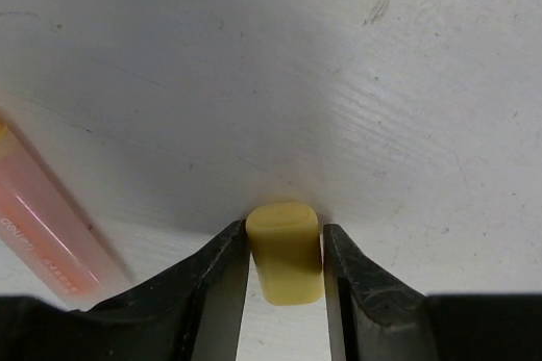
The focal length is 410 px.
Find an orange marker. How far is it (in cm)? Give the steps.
Pixel: (19, 202)
Edges: (0, 237), (58, 191)
Size in pixels = sqrt((58 - 0)^2 + (237 - 191)^2) = 74 px
Physical size: about 2.3 cm
Depth = focal length * physical size / size in pixels = 410 * 2.3 / 74 = 12.7 cm
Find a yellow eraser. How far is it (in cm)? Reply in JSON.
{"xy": [282, 230], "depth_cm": 13.4}
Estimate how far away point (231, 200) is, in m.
0.142
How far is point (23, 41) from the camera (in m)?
0.106
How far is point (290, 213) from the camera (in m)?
0.138
